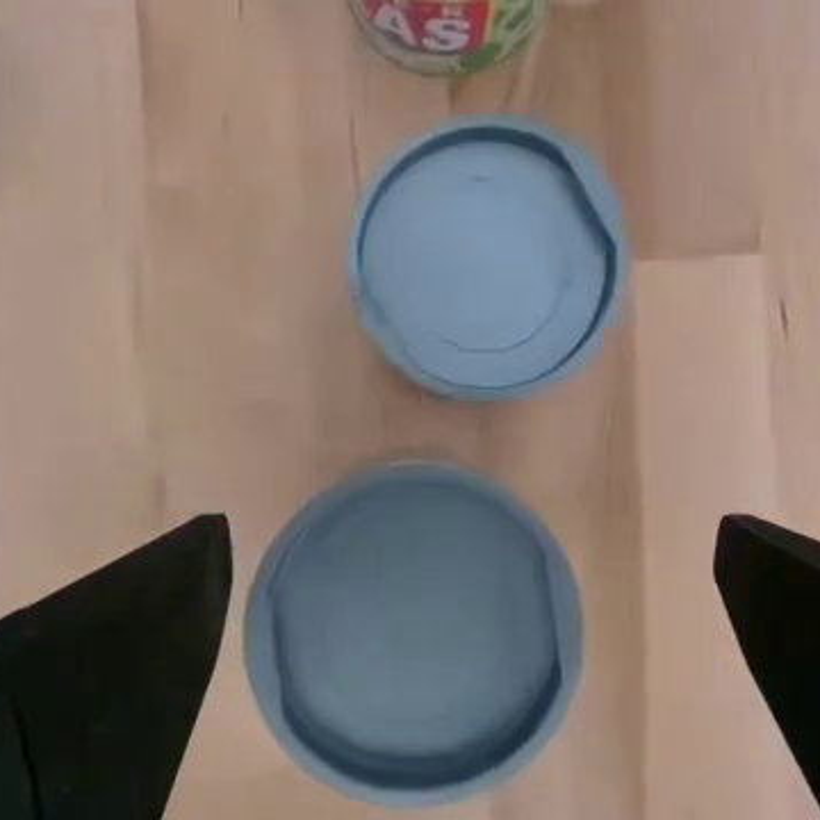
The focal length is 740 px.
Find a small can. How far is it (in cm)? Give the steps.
Location: (445, 35)
Opposite edges: (367, 37), (527, 37)
Apparent size = 527 - 367 = 160 px
Real size ~ 4.6 cm
Distance = focal length * real size / apparent size = 740 * 4.6 / 160 = 21.3 cm
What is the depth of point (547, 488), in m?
0.219
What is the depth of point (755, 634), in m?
0.096
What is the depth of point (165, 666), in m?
0.082
